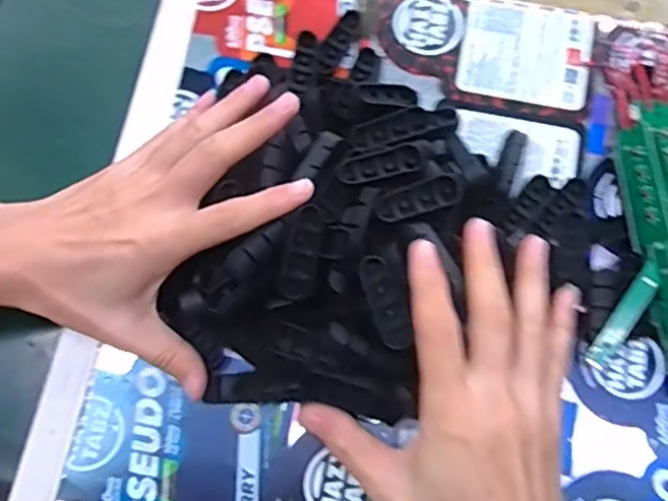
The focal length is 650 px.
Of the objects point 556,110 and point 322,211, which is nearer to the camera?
point 322,211

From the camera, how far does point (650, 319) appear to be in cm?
37.6

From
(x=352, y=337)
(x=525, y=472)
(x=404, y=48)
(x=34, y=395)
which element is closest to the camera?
(x=525, y=472)

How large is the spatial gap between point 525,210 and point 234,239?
174mm

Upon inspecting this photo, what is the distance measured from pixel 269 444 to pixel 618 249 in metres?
0.232

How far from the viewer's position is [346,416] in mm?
332

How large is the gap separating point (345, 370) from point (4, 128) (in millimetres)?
269

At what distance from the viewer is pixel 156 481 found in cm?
35.7

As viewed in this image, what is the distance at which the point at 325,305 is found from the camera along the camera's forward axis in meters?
0.350

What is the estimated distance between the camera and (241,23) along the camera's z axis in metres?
0.420

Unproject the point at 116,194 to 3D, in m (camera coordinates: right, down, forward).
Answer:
(-0.118, -0.030, 0.354)

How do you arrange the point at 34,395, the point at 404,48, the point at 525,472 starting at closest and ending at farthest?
1. the point at 525,472
2. the point at 34,395
3. the point at 404,48

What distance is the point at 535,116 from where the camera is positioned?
408 millimetres

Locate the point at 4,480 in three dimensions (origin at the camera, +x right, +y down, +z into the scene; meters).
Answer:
(-0.186, 0.130, 0.370)

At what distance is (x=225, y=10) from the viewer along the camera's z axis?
42.2 cm

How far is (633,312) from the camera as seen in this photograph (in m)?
0.364

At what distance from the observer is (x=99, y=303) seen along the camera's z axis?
344 millimetres

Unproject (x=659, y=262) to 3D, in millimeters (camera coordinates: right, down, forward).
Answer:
(183, 7, 364)

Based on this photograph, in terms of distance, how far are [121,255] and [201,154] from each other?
2.62 inches

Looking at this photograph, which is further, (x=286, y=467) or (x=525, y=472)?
(x=286, y=467)

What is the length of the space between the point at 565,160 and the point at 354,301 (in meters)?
0.165

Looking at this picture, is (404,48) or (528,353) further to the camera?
(404,48)

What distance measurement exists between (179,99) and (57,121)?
0.082m
